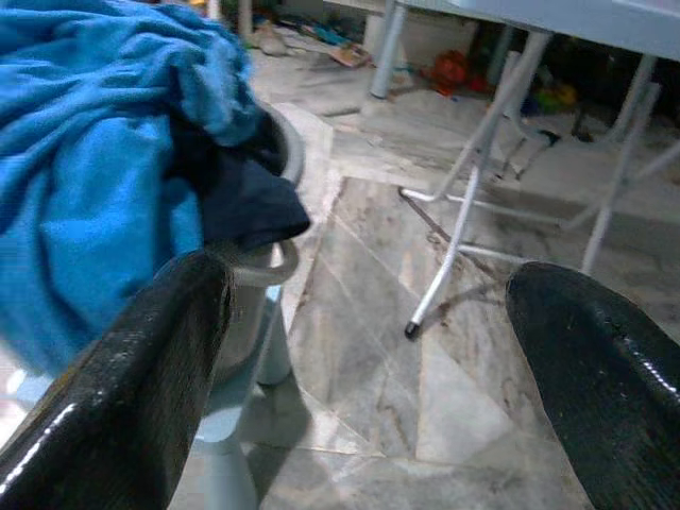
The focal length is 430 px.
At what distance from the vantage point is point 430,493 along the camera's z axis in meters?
0.791

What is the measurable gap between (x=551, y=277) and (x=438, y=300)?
41.61 inches

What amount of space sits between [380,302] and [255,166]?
803 millimetres

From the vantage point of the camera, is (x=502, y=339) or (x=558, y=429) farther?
(x=502, y=339)

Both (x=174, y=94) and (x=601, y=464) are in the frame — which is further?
(x=174, y=94)

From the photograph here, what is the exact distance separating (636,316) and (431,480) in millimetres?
857

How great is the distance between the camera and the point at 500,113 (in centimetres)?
89.8

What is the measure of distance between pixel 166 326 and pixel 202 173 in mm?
237

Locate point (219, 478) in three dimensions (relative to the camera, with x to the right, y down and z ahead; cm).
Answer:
(-17.2, 31.6, 60.1)

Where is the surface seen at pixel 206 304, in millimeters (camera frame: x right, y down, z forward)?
(-26, 9, 82)

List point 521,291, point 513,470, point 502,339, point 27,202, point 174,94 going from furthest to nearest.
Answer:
point 502,339, point 513,470, point 174,94, point 27,202, point 521,291

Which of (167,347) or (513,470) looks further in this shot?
(513,470)

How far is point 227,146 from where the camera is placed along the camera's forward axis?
0.314 metres

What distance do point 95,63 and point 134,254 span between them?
0.161m

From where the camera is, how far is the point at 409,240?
4.166 feet

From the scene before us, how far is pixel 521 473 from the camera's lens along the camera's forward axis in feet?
2.742

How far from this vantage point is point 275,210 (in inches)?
12.28

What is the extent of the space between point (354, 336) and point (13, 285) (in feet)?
2.707

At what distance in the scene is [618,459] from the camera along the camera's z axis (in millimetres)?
65

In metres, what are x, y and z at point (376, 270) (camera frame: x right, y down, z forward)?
(0.098, 0.039, 1.165)

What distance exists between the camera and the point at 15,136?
0.705ft

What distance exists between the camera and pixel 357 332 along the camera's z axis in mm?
1012

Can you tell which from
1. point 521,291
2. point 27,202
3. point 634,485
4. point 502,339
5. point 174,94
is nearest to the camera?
point 634,485
